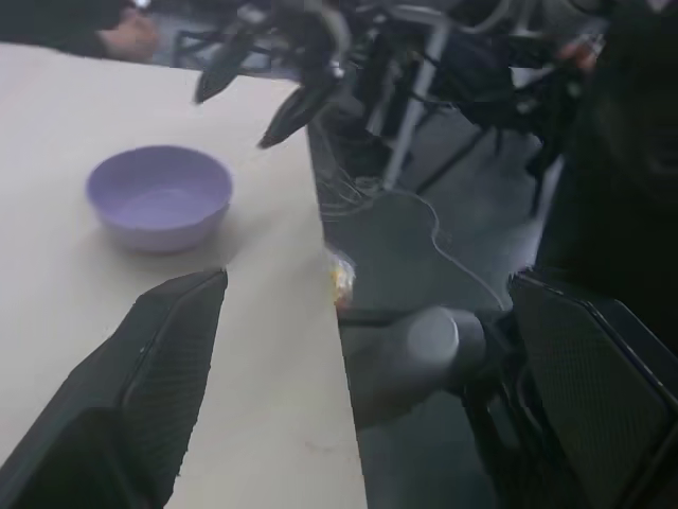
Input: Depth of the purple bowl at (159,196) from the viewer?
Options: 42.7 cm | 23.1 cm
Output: 42.7 cm
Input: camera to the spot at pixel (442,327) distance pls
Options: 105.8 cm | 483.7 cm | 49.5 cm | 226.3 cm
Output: 49.5 cm
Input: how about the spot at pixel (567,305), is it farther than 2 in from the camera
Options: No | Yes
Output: Yes
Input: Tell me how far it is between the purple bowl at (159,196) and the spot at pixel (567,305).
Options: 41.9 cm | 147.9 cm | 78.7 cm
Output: 41.9 cm
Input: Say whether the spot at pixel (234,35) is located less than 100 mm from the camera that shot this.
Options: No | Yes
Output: No
